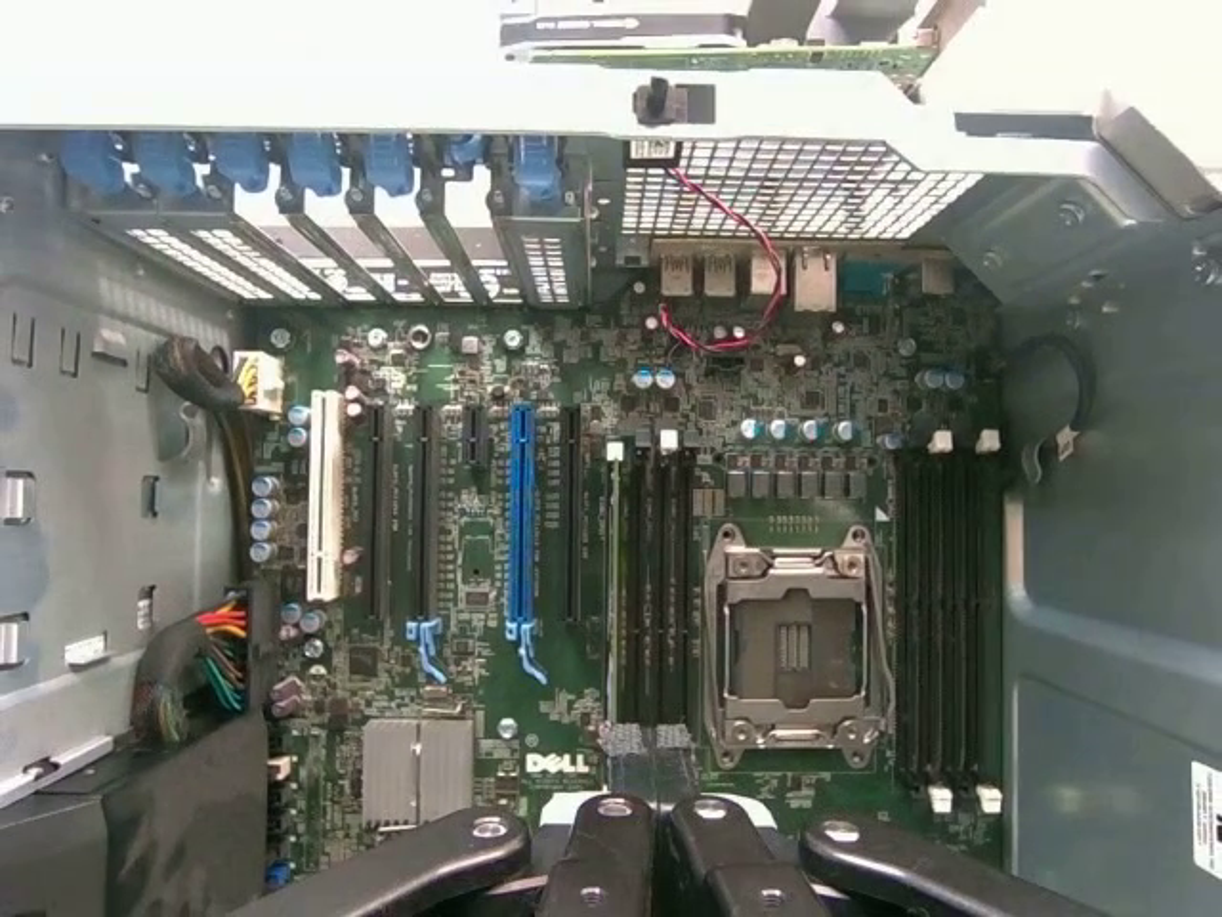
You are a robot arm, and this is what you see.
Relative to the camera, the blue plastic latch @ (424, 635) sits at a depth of 12.0 inches.
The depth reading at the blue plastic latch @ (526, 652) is 12.0 inches.
